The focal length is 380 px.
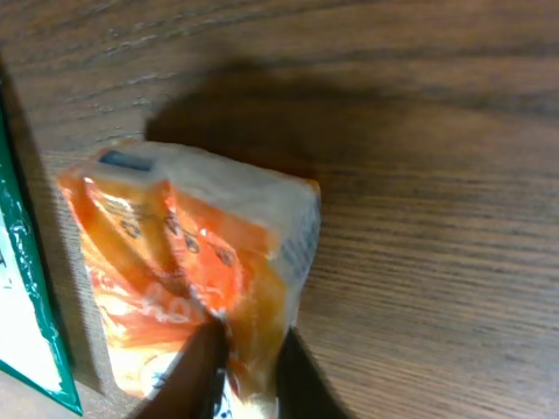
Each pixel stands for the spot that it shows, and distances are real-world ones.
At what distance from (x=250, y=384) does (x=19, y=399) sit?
0.228 metres

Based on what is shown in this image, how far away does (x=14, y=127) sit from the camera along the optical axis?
0.357ft

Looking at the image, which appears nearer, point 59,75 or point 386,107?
point 386,107

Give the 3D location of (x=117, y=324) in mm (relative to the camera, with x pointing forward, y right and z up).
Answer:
(91, -41, -29)

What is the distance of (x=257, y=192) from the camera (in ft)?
0.241

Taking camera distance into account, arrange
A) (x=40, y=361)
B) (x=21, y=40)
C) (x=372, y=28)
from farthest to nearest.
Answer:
1. (x=40, y=361)
2. (x=21, y=40)
3. (x=372, y=28)

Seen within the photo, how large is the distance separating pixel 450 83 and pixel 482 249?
32 millimetres

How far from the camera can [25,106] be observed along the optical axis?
104 mm

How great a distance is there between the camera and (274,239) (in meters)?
0.067

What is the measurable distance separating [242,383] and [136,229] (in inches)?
1.54

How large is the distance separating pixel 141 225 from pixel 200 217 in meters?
0.015

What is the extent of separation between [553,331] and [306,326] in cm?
5.2

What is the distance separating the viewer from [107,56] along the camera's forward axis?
0.086 meters

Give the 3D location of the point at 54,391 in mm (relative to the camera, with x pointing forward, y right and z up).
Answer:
(162, -103, -83)

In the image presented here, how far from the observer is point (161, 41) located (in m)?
0.080

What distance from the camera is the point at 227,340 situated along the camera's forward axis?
78 millimetres

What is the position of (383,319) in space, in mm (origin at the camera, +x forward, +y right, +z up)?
(92, 24, -26)

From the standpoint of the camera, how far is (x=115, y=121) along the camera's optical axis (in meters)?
0.094

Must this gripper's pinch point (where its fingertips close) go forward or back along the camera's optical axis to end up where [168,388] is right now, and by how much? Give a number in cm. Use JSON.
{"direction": "back", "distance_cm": 3.2}

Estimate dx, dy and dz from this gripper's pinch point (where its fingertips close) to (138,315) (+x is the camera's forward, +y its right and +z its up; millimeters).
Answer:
(-8, -24, 9)

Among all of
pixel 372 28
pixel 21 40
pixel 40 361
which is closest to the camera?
pixel 372 28

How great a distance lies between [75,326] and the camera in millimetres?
150

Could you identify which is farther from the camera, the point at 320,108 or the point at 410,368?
the point at 410,368

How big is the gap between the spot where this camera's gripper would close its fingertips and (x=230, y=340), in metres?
0.019

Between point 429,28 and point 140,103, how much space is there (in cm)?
6.3

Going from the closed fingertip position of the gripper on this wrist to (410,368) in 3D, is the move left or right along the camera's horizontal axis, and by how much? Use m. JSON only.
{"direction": "right", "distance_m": 0.042}

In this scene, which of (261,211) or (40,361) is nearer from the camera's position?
(261,211)
